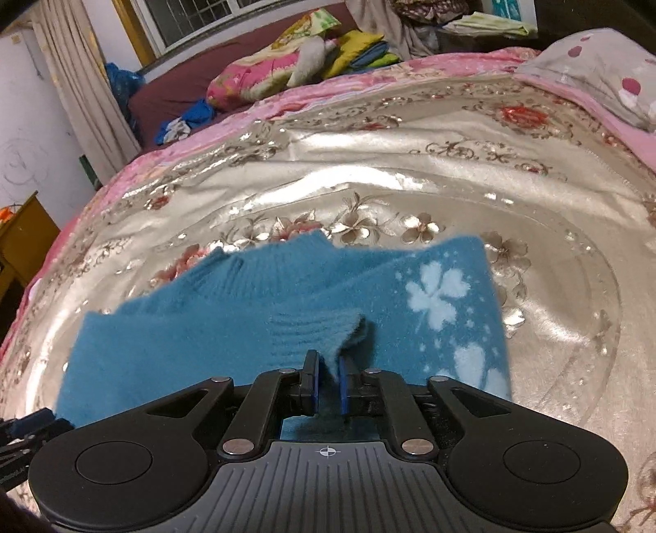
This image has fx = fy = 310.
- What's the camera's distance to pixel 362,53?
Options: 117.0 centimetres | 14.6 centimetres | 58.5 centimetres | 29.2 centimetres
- 117.0 centimetres
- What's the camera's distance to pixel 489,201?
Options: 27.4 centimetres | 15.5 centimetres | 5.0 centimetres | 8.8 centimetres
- 27.4 centimetres
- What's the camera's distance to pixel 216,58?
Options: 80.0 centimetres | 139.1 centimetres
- 139.1 centimetres
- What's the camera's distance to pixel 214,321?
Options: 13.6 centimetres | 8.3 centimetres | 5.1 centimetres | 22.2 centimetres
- 22.2 centimetres
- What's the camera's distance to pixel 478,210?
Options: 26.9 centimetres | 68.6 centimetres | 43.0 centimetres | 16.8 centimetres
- 26.9 centimetres
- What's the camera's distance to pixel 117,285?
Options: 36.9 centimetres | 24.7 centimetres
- 36.9 centimetres
